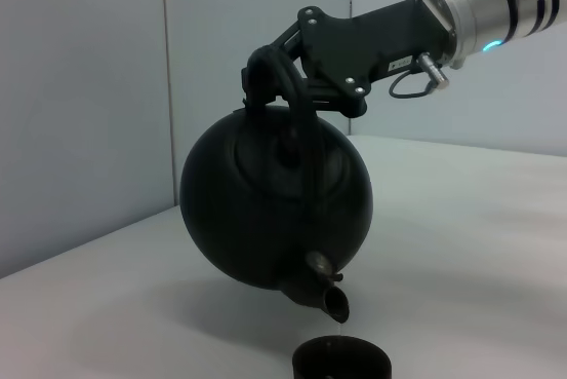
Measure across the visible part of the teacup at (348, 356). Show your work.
True size ≈ 5.0 cm
Edge pixels: (292, 356), (388, 356)
Size in pixels = 388 − 292 = 96 px
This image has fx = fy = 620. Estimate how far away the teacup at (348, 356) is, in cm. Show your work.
Depth = focal length × true size ÷ size in pixels = 620 × 5.0 ÷ 96 = 32.3 cm
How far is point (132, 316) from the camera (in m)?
0.441
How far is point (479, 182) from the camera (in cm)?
70.9
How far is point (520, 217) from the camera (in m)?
0.598
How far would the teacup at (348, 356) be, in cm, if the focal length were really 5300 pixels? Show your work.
Depth = focal length × true size ÷ size in pixels = 5300 × 5.0 ÷ 96 = 276.0 cm
